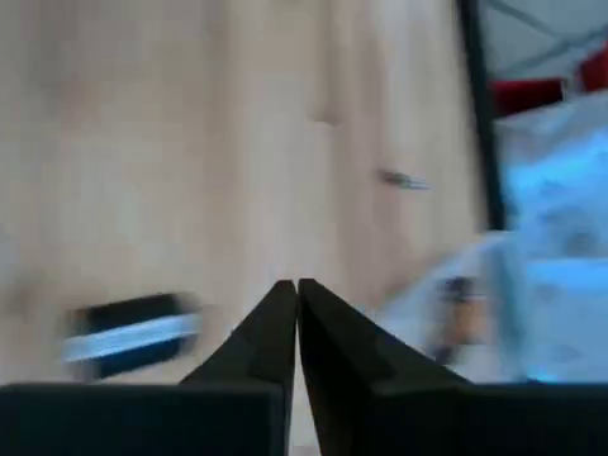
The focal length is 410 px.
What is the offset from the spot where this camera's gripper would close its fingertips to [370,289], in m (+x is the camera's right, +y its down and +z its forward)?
(0.053, 0.031, 0.231)

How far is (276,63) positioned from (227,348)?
29.0 centimetres

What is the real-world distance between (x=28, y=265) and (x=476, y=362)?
355 millimetres

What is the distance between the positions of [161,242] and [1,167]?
0.092 metres

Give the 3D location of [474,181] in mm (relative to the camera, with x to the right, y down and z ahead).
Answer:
(174, -48, 446)

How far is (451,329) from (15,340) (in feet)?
1.062

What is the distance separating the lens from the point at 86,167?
0.734ft

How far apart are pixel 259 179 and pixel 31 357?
17.5 cm

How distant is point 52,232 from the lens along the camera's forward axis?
0.208m

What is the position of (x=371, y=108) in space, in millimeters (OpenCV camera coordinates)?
(59, -105, 373)

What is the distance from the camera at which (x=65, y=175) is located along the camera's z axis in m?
0.216

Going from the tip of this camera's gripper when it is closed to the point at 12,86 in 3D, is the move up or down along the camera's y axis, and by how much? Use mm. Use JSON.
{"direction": "up", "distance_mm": 95}

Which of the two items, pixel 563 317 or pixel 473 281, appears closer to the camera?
pixel 473 281

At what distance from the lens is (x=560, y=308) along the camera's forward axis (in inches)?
45.57

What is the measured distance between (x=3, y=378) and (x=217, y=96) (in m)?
0.209

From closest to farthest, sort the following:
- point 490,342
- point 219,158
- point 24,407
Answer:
1. point 24,407
2. point 219,158
3. point 490,342

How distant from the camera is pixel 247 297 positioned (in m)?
0.273

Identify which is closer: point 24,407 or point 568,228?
point 24,407

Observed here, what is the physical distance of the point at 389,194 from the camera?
14.58 inches

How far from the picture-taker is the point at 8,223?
0.196 meters

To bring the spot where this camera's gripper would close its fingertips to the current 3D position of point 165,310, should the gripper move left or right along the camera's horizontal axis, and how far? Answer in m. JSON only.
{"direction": "left", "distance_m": 0.078}

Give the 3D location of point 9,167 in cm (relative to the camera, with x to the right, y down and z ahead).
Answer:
(-15.4, -3.2, 20.1)

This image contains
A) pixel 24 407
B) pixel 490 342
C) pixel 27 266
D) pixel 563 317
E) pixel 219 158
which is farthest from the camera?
pixel 563 317

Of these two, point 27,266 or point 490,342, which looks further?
point 490,342

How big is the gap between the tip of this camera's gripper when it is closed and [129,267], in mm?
156

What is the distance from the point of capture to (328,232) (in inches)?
12.72

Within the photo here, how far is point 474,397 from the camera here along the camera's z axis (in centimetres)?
3.7
